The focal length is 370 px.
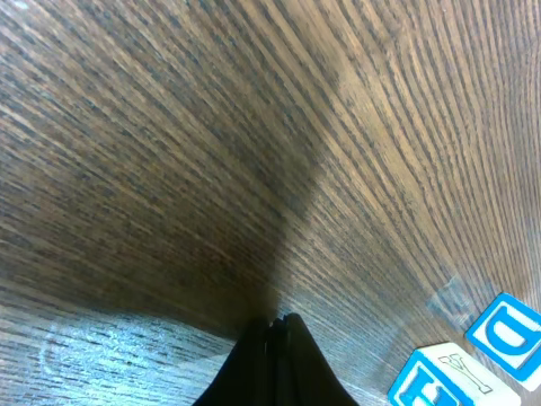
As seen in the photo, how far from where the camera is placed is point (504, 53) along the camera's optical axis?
3.71 inches

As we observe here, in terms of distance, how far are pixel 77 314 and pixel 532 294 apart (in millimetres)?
229

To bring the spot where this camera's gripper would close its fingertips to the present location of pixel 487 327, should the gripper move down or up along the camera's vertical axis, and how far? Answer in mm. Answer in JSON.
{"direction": "down", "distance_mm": 24}

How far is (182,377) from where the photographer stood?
0.302 ft

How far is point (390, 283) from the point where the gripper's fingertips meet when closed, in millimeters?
47

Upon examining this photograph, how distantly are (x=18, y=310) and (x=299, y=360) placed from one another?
50 millimetres

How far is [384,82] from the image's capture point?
0.080 metres

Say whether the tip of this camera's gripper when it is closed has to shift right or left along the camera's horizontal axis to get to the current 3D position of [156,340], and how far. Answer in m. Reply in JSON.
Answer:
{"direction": "left", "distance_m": 0.026}

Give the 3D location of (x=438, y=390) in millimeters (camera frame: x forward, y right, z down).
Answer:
(145, 68, 76)

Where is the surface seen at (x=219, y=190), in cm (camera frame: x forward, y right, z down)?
(7.2, -1.0, -0.3)

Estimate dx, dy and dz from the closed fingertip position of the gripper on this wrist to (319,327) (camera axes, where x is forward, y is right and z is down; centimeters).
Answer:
(1.6, 1.4, 0.4)

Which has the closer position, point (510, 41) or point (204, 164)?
point (204, 164)

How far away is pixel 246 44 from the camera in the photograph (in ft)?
0.201

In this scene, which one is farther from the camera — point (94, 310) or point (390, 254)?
point (390, 254)

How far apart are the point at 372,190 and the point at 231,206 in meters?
0.039

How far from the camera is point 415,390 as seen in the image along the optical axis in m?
0.153

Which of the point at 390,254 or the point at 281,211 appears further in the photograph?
the point at 390,254

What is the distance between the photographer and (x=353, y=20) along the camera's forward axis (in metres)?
0.069

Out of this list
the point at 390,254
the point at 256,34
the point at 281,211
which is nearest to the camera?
the point at 256,34

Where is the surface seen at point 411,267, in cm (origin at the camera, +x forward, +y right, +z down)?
(12.2, 4.8, 2.2)

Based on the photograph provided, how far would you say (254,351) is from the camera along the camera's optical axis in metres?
0.072

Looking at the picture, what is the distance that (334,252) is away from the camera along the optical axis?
98 millimetres

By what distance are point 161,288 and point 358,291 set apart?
0.063 m

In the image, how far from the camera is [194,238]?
74mm

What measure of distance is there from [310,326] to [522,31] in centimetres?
9.9

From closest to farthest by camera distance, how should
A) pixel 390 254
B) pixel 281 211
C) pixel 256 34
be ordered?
pixel 256 34, pixel 281 211, pixel 390 254
